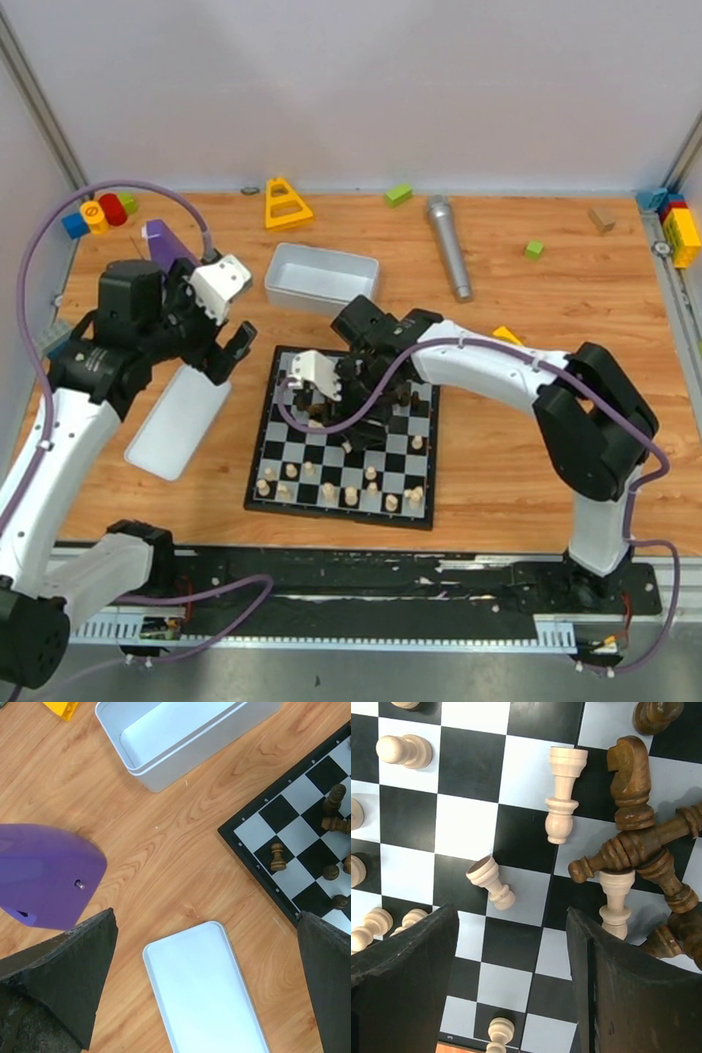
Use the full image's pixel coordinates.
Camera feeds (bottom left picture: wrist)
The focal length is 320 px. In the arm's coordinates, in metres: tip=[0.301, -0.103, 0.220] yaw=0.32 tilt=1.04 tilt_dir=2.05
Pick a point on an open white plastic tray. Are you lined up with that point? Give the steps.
Open white plastic tray: at (201, 756)
Where the gripper would land if it went straight down: (255, 920)
Offset right in the image ≈ -0.057 m
Offset up in the image ≈ 0.186 m
Image right, in the arm's axes = (cos(yaw), sin(yaw)) = (cos(0.32), sin(0.32)) = (0.949, 0.315)
Image up, in the arm's axes = (-sin(yaw), cos(yaw)) = (-0.315, 0.949)
Move = offset right · image right + offset up · image up = -0.057 · (0.949, 0.315) + 0.186 · (-0.315, 0.949) = (-0.113, 0.159) m
Goal = tip + move = (0.301, -0.103) + (-0.113, 0.159) = (0.188, 0.056) m
Distance to move = √((-0.113)² + 0.159²) = 0.195 m
Lined up (within 0.02 m)? 0.195 ≥ 0.02, so no
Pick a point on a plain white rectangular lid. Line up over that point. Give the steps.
Plain white rectangular lid: at (205, 995)
Where the gripper would land if it went straight down: (255, 920)
Offset right in the image ≈ -0.055 m
Offset up in the image ≈ -0.084 m
Image right, in the arm's axes = (cos(yaw), sin(yaw)) = (cos(0.32), sin(0.32)) = (0.949, 0.315)
Image up, in the arm's axes = (-sin(yaw), cos(yaw)) = (-0.315, 0.949)
Move = offset right · image right + offset up · image up = -0.055 · (0.949, 0.315) + (-0.084) · (-0.315, 0.949) = (-0.026, -0.097) m
Goal = tip + move = (0.301, -0.103) + (-0.026, -0.097) = (0.275, -0.200) m
Distance to move = √((-0.026)² + (-0.097)²) = 0.100 m
Lined up already (within 0.02 m)? 0.100 ≥ 0.02, so no
